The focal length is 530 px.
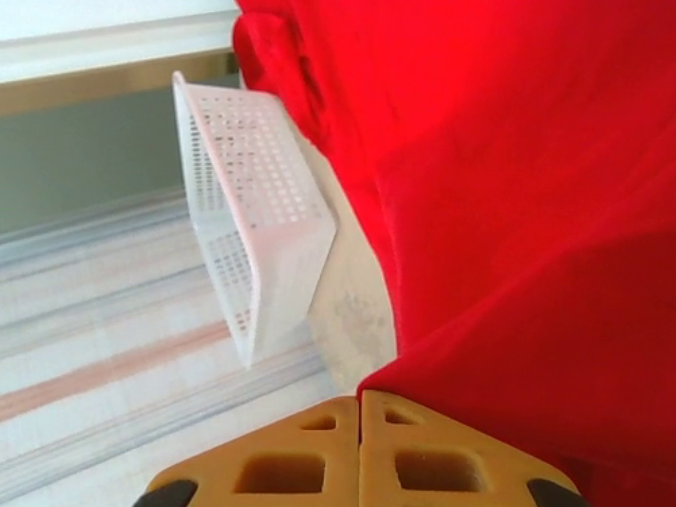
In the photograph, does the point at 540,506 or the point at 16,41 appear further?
the point at 16,41

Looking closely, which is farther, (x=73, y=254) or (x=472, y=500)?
(x=73, y=254)

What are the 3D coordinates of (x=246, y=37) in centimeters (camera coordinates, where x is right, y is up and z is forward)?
(-9.7, 23.1, 55.9)

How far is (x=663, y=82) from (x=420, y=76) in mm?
164

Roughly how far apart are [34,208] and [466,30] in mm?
899

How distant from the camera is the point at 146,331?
0.837 m

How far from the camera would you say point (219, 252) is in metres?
0.827

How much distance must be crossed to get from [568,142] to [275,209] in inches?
12.85

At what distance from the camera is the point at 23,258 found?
85.6 centimetres

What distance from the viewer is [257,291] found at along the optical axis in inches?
19.97

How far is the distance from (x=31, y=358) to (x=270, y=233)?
1.678 ft

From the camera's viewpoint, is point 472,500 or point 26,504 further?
point 26,504

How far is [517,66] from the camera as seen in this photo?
0.245 metres

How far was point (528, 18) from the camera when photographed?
23.1 cm

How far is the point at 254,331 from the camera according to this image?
594 millimetres

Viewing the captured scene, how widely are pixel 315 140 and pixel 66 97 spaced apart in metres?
0.458

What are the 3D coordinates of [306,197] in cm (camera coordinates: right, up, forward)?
(-3.1, 5.7, 54.2)

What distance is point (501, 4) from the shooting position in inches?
9.66

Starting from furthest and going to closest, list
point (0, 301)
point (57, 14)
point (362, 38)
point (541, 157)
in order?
point (0, 301), point (57, 14), point (362, 38), point (541, 157)

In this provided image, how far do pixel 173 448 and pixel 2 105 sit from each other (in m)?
0.526

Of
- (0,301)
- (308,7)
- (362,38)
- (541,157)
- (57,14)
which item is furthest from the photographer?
(0,301)

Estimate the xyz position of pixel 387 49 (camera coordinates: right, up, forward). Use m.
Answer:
(0.034, 0.139, 0.354)

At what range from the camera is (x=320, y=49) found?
0.452 m
